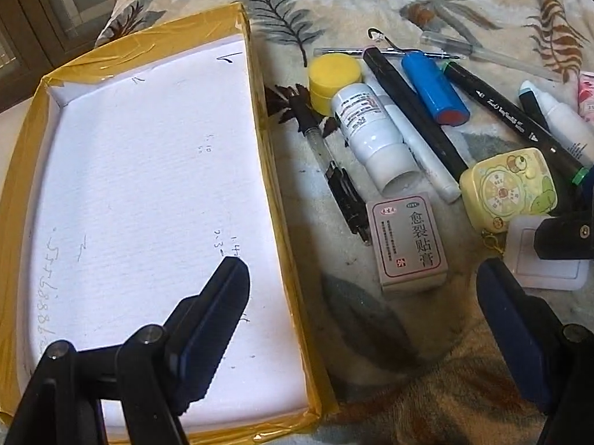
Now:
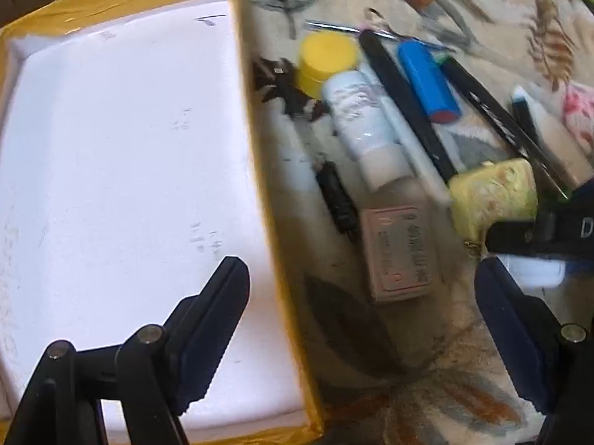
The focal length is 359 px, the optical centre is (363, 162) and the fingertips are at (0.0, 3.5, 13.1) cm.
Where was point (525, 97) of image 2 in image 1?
[531, 88]
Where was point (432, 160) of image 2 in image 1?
[438, 155]
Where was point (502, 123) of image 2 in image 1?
[510, 114]
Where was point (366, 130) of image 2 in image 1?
[370, 134]
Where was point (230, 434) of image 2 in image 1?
[240, 425]
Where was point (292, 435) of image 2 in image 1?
[294, 419]
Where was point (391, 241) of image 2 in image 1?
[393, 229]
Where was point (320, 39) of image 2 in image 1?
[326, 60]
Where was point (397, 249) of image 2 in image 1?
[400, 236]
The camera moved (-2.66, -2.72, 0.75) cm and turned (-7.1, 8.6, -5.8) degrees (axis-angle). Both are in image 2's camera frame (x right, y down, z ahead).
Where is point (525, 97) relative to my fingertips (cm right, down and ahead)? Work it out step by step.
Match in image 1: (531, 88)
Lens distortion: too large to triangulate
Depth by eye ≈ 26.5 cm
Right of the camera ≈ 13.1 cm
Down from the camera ≈ -5.3 cm
From the fingertips = (right, down, depth) − fingertips = (13.1, -5.3, 26.5) − (0.0, 3.5, 13.1) = (13.1, -8.8, 13.4) cm
Would the fingertips close on that exact spot? no
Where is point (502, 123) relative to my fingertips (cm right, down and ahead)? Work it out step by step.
Match in image 1: (510, 114)
Lens distortion: small
With the camera's turn undone = (510, 114) rotated by (7.1, -8.6, 5.8) degrees = (459, 83)
Disparity in x = 459 − 502 = -43 px
Pixels from centre = 459 − 363 = 96 px
Depth = (focal length × move right − pixels from centre × move ahead) ÷ disparity = (359 × (-2.66) − 96 × 0.75) ÷ (-43) = (-954.94 − 72) ÷ (-43) = -1026.94 ÷ (-43) = 23.9 cm
Right of the camera ≈ 9.9 cm
Down from the camera ≈ -2.8 cm
From the fingertips = (right, down, depth) − fingertips = (9.9, -2.8, 23.9) − (0.0, 3.5, 13.1) = (9.9, -6.3, 10.8) cm
Would the fingertips close on that exact spot? no
